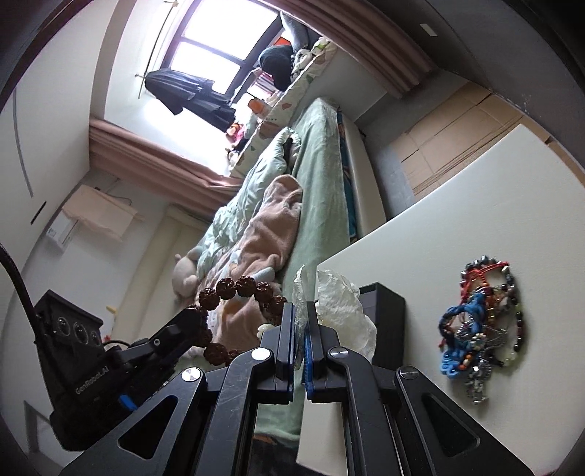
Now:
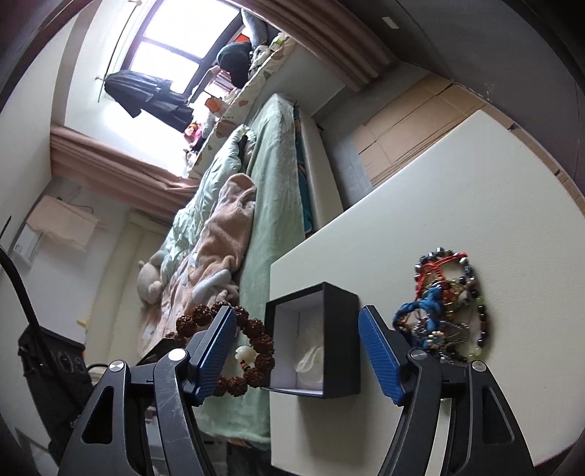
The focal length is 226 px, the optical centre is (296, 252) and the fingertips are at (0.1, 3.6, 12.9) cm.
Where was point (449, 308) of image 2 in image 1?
[491, 313]
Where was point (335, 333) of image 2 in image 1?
[384, 333]
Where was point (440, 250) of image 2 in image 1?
[484, 259]
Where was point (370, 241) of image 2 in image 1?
[418, 247]
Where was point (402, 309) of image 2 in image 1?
[448, 312]
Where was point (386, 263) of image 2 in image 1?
[433, 268]
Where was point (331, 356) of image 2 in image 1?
[379, 355]
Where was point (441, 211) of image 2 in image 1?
[485, 221]
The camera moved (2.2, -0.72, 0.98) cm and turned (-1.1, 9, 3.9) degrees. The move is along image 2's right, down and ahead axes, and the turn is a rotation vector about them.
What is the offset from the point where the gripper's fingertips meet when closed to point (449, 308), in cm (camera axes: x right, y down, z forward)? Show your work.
In image 1: (491, 313)
Lens distortion: too large to triangulate
Depth by eye ≈ 15.4 cm
Right of the camera ≈ 12.9 cm
Down from the camera ≈ 4.7 cm
From the fingertips = (right, down, depth) - fingertips = (12.9, 4.7, 15.4) - (0.1, 3.6, 12.9) = (12.8, 1.1, 2.5) cm
Between the fingers? no
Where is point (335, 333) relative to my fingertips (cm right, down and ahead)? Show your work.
In image 1: (384, 333)
Lens distortion: too large to triangulate
Depth by eye ≈ 20.6 cm
Right of the camera ≈ 3.8 cm
Down from the camera ≈ 7.8 cm
From the fingertips = (right, down, depth) - fingertips = (3.8, 7.8, 20.6) - (0.1, 3.6, 12.9) = (3.7, 4.2, 7.7) cm
Between the fingers? no
